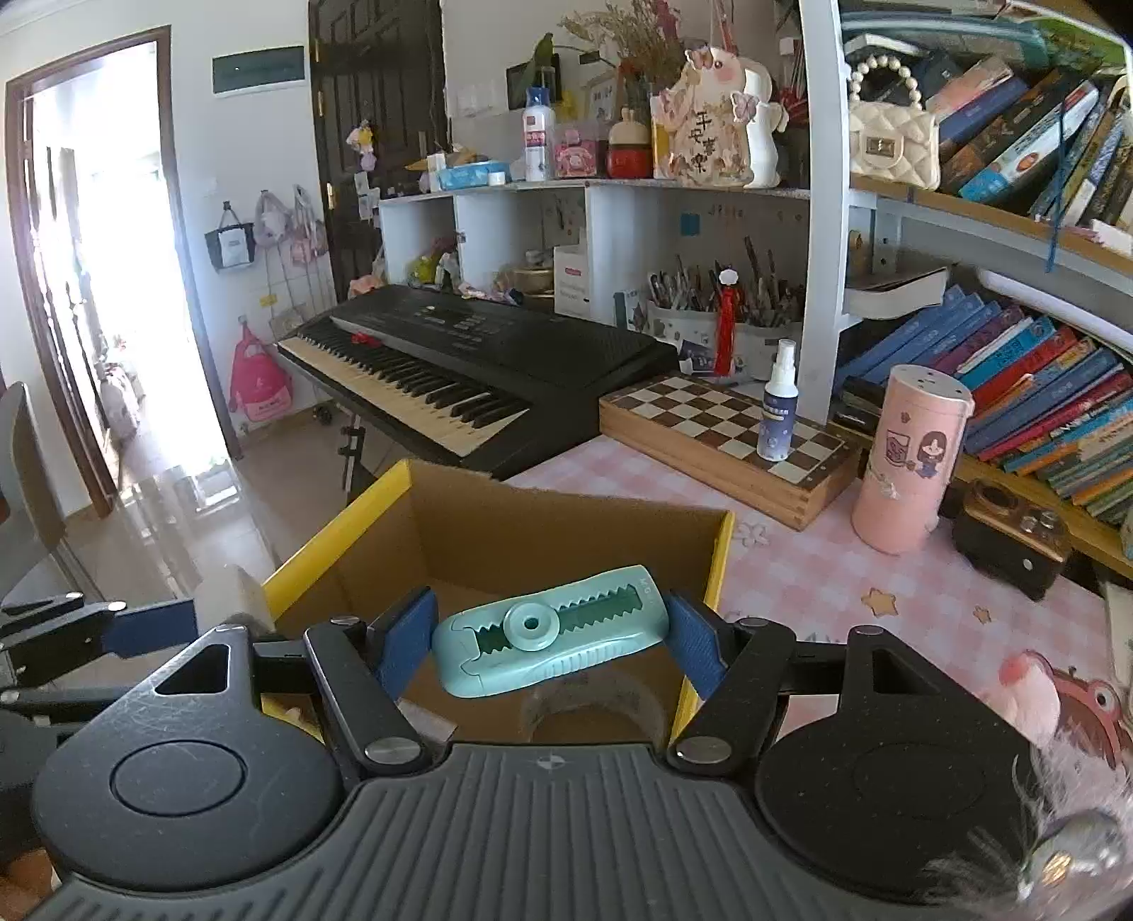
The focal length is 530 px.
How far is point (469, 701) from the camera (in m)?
0.324
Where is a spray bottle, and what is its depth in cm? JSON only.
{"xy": [780, 394], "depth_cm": 44.0}
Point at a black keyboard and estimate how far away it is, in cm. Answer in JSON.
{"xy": [478, 385], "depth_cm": 74.5}
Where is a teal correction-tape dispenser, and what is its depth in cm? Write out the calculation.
Pixel: (509, 644)
Edge pixels: (436, 663), (664, 603)
Apparent size = √((664 - 436)² + (663 - 603)²) = 236 px
Actual size ≈ 6.0 cm
Depth = focal length · actual size / apparent size = 530 · 6.0 / 236 = 13.5 cm
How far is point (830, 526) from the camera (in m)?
0.454
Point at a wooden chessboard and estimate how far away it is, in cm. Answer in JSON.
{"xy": [702, 430], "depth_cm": 53.7}
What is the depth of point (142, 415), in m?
2.652
